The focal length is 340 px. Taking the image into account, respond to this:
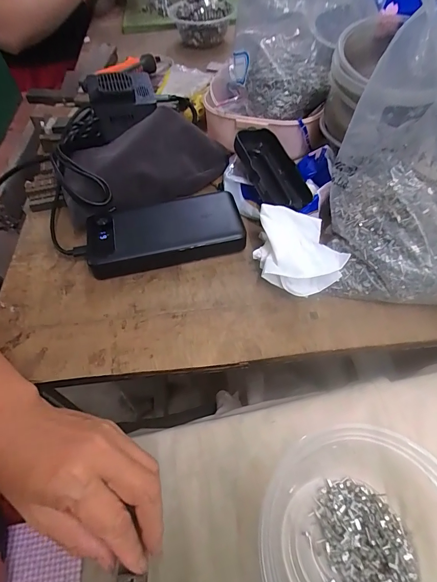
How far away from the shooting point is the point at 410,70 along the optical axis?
0.26m

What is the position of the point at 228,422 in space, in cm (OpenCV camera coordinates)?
(0.9, 11.1, 28.6)

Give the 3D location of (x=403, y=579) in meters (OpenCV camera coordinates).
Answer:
(0.121, 0.188, 0.221)

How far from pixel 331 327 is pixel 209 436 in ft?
0.46

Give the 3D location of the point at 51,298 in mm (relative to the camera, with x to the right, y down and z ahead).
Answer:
(-161, 8, 327)

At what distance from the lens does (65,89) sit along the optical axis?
21.09 inches

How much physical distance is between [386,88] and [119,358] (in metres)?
0.30

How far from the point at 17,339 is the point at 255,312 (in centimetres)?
21.4

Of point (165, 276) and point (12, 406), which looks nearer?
point (12, 406)

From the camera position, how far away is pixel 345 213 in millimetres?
313

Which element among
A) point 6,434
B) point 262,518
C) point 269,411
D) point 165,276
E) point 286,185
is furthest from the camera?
point 286,185

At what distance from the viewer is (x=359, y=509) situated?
246 mm

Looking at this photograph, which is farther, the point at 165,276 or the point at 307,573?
the point at 165,276

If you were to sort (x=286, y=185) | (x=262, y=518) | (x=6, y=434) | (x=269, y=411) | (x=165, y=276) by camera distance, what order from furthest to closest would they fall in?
(x=286, y=185) → (x=165, y=276) → (x=269, y=411) → (x=262, y=518) → (x=6, y=434)

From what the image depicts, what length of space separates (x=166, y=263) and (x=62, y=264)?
111 millimetres

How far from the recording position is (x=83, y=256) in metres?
0.34

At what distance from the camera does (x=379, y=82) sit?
0.848ft

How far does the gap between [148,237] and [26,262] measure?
0.14 meters

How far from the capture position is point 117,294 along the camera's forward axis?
0.33 m

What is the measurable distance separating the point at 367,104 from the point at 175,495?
33.6 centimetres

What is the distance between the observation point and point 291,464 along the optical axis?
262mm

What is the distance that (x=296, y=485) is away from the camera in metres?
0.26
